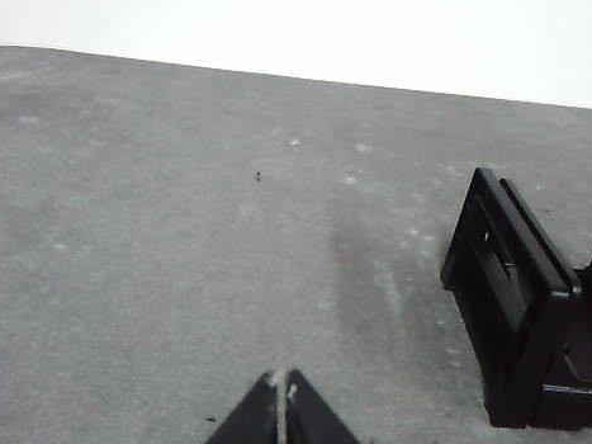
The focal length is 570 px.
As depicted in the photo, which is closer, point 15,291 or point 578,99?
point 15,291

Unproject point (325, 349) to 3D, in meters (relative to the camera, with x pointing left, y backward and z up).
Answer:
(-0.016, -0.303, -0.068)

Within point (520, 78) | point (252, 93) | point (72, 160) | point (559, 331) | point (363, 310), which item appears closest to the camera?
point (559, 331)

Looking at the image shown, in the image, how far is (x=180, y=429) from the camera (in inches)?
9.76

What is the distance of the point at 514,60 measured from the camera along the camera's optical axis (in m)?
0.70

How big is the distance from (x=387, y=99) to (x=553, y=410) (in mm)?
477

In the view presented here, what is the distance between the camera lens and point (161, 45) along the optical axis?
0.69 metres

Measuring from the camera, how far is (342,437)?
91mm

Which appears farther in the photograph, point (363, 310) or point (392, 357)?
point (363, 310)

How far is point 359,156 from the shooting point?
0.53m

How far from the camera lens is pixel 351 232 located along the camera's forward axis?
411 mm

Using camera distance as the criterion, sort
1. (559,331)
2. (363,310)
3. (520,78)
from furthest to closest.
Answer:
(520,78), (363,310), (559,331)

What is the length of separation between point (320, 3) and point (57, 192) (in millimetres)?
392

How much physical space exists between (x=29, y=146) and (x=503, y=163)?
1.390 feet

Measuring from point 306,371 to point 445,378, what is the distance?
2.85 inches

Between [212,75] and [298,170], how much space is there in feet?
0.85

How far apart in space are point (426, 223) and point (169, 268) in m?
0.20

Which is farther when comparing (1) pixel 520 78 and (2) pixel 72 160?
(1) pixel 520 78

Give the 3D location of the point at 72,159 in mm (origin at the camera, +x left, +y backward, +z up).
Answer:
(179, -463, 50)

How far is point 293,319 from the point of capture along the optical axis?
32.2 centimetres

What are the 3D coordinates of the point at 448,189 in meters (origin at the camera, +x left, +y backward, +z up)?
(-0.128, -0.492, 0.027)

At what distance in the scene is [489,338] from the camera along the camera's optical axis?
0.30 meters

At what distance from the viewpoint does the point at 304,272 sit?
36.3 cm
